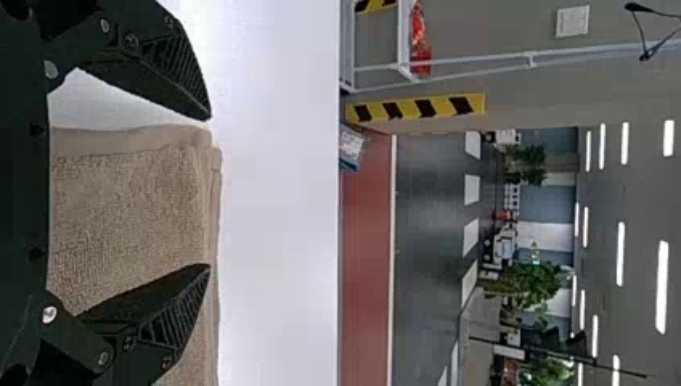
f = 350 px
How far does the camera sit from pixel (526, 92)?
5.4 feet.
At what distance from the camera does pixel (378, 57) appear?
6.5 feet.
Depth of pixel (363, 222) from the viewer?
8.6 feet.
